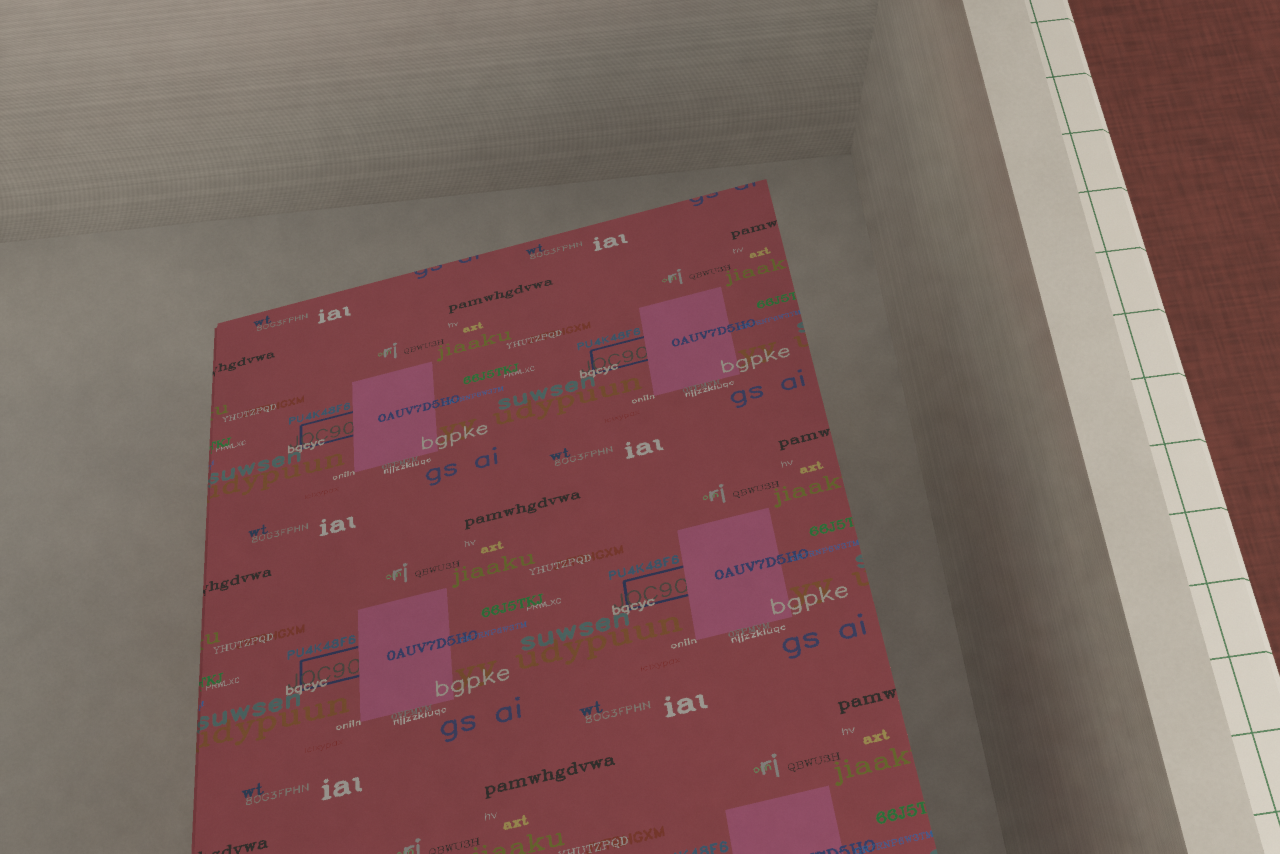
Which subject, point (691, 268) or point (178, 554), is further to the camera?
point (178, 554)

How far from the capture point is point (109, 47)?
440 mm

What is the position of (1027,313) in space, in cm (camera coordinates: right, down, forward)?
(6.9, -2.0, 36.9)

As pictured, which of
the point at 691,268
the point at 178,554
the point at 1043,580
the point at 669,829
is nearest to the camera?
the point at 669,829

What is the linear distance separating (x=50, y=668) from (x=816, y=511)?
185 mm

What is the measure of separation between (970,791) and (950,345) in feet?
0.312

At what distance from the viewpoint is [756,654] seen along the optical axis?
0.344 meters

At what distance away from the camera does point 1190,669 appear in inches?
12.89

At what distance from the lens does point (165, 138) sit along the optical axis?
0.471 meters

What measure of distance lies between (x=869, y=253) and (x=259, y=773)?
0.710 feet

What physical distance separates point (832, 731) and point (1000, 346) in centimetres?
9.5

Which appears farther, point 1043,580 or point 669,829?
point 1043,580

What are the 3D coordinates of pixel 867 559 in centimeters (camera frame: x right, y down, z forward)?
(5.1, 3.0, 46.3)

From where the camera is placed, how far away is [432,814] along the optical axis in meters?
0.338

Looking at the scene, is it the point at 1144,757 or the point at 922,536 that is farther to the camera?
the point at 922,536

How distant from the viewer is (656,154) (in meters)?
0.503

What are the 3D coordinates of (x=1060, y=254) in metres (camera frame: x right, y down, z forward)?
(0.074, -0.030, 0.363)

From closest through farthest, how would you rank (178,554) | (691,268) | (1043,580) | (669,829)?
(669,829)
(1043,580)
(691,268)
(178,554)

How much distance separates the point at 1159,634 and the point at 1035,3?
25.6cm

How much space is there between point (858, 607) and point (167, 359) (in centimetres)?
20.7

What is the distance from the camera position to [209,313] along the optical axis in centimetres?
49.0

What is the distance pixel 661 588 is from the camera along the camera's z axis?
35.9 cm

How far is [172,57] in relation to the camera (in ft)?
1.463
